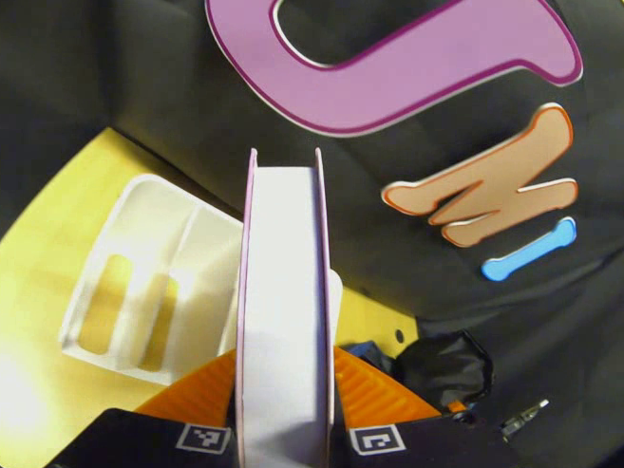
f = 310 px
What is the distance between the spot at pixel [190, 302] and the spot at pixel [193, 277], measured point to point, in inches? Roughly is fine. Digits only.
2
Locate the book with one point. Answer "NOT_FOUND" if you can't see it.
[285, 316]
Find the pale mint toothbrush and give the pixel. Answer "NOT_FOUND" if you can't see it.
NOT_FOUND
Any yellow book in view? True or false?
false
